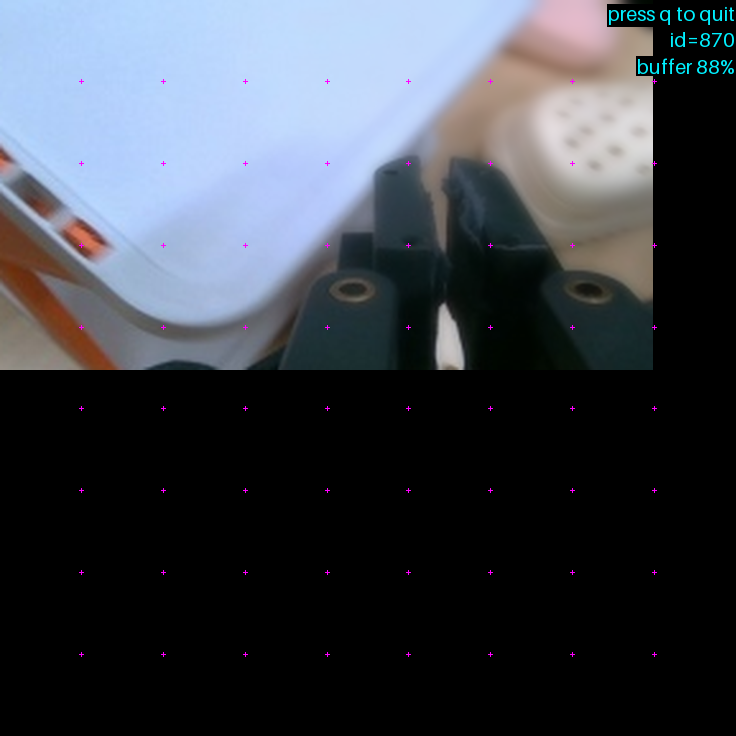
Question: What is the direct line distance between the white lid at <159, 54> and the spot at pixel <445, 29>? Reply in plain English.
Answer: 8.9 centimeters or so.

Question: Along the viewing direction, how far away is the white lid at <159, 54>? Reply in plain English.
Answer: Close to 14.5 centimeters.

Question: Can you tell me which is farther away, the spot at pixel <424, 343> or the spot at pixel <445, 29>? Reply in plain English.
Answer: The more distant is the spot at pixel <445, 29>.

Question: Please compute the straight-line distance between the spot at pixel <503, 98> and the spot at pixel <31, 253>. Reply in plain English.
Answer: Best guess: 35.1 centimeters.

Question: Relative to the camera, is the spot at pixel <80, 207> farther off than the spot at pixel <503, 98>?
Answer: no

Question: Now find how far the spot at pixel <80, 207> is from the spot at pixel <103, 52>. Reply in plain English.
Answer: Somewhere around 4.4 centimeters.

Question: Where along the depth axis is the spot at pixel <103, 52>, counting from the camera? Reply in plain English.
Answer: Its depth is about 14.1 centimeters.

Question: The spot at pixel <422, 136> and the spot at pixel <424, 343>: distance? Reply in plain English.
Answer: Best guess: 8.7 centimeters.

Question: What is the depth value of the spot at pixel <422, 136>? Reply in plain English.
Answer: Its depth is about 15.8 centimeters.

